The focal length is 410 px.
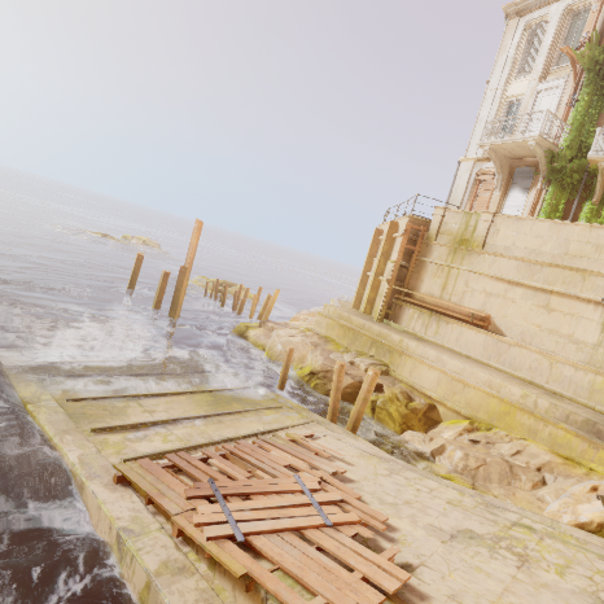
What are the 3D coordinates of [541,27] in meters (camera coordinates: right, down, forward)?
(12.62, -14.36, 21.43)

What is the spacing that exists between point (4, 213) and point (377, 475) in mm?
62739

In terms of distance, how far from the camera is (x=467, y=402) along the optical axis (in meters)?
13.4

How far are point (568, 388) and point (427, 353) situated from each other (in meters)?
4.66

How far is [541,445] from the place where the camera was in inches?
432

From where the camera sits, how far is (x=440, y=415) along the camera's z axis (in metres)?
14.1

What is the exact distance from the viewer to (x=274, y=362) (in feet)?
59.9

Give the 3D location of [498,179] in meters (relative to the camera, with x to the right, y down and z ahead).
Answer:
(10.22, -6.30, 21.04)

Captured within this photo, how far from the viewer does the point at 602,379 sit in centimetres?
1198

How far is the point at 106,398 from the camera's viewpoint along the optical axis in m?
11.1

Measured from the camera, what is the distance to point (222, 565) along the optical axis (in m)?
5.71

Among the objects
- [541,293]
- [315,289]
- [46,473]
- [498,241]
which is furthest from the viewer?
[315,289]

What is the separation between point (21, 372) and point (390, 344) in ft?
39.7

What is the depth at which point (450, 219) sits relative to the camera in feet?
58.1

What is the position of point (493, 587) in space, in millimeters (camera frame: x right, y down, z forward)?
(2776, 4149, 5708)

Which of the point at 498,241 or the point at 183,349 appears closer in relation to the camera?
the point at 498,241

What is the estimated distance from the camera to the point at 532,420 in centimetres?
1169

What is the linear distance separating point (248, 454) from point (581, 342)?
36.2 ft

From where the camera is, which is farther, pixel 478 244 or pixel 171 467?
pixel 478 244

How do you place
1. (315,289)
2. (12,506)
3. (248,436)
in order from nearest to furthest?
(12,506) → (248,436) → (315,289)

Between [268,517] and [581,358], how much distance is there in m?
11.4

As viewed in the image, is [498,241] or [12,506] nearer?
[12,506]

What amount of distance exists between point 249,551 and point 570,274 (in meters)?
13.1
